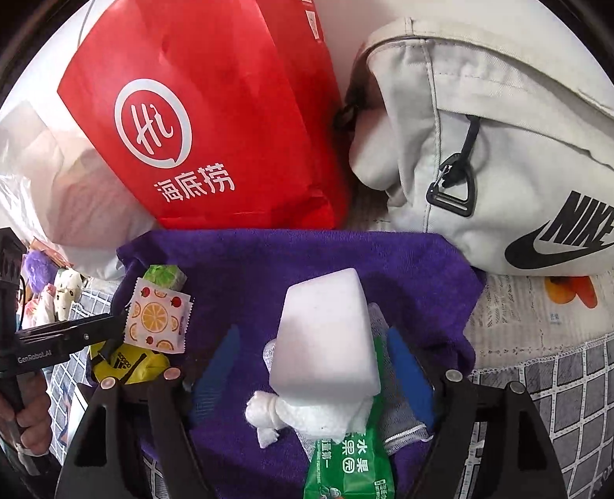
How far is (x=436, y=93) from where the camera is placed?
10.0cm

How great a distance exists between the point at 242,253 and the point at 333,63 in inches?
7.75

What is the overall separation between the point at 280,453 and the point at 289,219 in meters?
0.18

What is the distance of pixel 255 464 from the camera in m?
0.11

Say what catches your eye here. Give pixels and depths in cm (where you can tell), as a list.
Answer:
- crumpled white gauze wad [269,417]: 11.4 cm
- white foam block [326,337]: 11.4 cm
- glossy green wipes packet [349,470]
- white sachet [158,317]: 18.3 cm
- pale canvas sling bag [484,145]: 9.9 cm
- fuzzy purple towel [269,262]: 20.7 cm

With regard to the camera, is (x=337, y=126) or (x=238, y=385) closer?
(x=238, y=385)

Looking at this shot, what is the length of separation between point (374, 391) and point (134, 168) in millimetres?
259

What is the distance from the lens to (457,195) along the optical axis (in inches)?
4.97

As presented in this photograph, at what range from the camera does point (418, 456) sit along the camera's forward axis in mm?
80

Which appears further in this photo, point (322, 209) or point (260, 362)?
point (322, 209)

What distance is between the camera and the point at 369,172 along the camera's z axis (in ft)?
0.54

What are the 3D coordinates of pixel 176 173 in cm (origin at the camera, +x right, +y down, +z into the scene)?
(-10.9, -6.5, 17.5)

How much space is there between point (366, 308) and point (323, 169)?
0.329 feet

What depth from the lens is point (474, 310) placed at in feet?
0.47

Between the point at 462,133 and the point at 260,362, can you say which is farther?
the point at 260,362

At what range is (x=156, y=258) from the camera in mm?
255

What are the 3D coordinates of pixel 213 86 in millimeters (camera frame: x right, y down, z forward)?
(-55, -97, 111)

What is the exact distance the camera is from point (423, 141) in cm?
12.9
